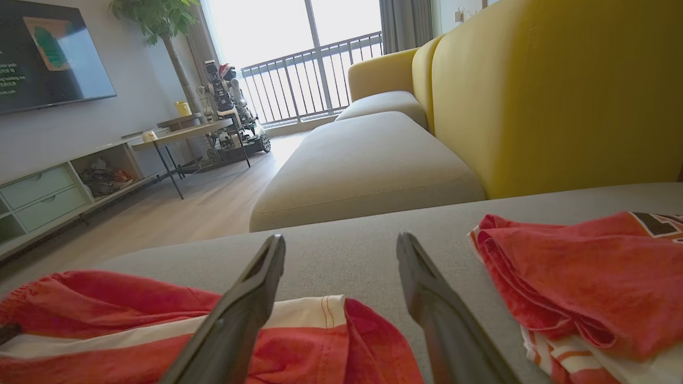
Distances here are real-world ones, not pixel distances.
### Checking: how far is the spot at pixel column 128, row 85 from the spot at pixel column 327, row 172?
Just about 2.65 meters.

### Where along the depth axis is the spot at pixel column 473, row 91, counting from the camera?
Roughly 0.62 meters from the viewpoint.

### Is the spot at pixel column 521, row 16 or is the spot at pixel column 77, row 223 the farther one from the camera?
The spot at pixel column 77, row 223 is the more distant one.

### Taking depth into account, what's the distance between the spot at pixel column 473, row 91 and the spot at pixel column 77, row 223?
roughly 2.71 meters

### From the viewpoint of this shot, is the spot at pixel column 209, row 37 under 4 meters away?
yep

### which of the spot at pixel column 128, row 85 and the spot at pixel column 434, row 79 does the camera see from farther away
Probably the spot at pixel column 128, row 85.

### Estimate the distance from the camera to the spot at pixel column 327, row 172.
Looks like 0.73 meters.

